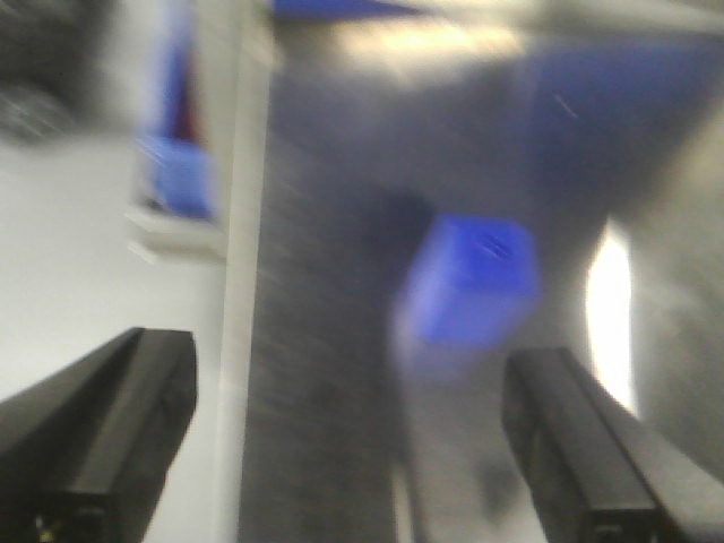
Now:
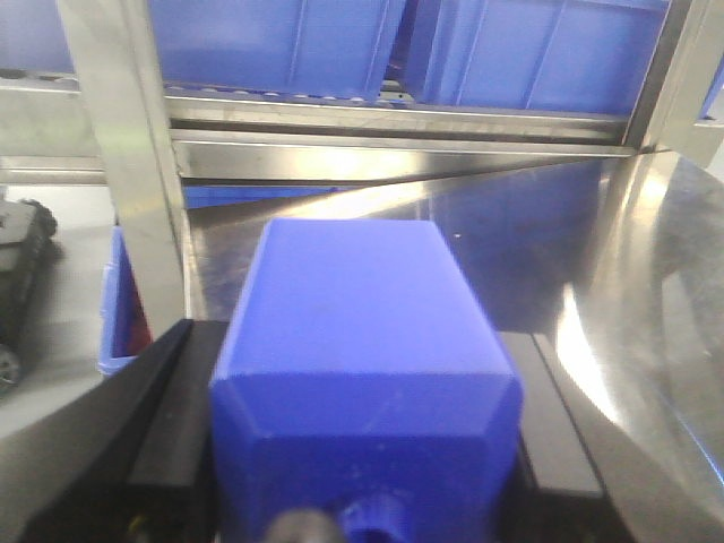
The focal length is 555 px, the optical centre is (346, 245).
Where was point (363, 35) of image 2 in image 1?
out of view
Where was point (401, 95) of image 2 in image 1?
out of view
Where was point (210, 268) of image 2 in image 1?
[273, 90]
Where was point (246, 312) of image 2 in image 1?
moved
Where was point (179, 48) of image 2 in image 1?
out of view
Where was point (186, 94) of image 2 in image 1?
out of view
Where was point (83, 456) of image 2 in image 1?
on the gripper
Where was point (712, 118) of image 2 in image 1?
out of view
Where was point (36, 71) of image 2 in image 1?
out of view
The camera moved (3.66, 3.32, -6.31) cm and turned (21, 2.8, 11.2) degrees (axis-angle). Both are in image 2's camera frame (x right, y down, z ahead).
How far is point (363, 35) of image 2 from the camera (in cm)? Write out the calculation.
Match in image 1: out of view, so can't triangulate
Depth by eye ~ 62.8 cm
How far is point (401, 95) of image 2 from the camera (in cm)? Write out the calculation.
Match in image 1: out of view, so can't triangulate
Depth by eye ~ 71.2 cm
